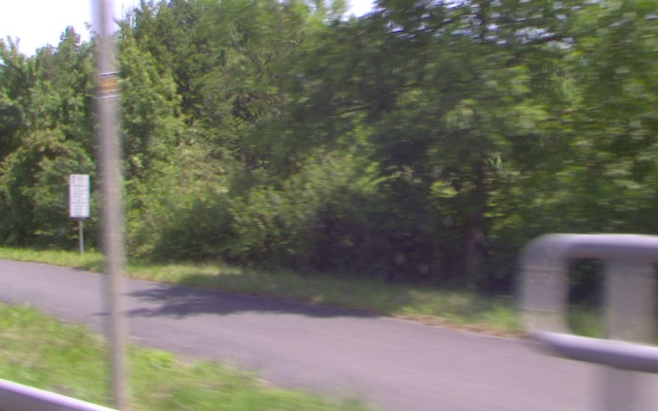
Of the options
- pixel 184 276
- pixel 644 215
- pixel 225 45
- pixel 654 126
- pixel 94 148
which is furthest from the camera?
pixel 94 148

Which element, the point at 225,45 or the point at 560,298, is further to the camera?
the point at 225,45

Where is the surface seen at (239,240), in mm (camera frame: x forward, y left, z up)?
(12706, 1608, -607)

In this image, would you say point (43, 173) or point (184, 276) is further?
point (43, 173)

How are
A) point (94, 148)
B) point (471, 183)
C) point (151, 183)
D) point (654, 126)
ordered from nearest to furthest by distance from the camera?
point (654, 126)
point (471, 183)
point (151, 183)
point (94, 148)

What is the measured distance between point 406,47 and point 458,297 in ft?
9.42

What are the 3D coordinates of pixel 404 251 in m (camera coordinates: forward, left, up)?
(9.98, -1.11, -0.65)

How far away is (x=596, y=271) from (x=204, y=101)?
33.6 metres

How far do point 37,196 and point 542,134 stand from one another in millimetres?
14722

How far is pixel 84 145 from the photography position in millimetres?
21870

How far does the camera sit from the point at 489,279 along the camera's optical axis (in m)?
8.64

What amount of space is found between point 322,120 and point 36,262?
9.05 meters

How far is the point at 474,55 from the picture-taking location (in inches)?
280

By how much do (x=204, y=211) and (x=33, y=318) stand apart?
6782 millimetres

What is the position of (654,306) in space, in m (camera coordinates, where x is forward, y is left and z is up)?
(7.06, -3.44, -1.03)

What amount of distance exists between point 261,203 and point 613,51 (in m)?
6.62

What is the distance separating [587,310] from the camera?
754 cm

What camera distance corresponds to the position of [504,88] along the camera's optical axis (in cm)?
716

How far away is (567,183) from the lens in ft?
23.5

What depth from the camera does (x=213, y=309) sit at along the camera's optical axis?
26.9 ft

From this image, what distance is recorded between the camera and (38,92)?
882 inches

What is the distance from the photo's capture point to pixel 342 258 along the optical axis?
36.5 ft

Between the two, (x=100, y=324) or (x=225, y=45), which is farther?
(x=225, y=45)
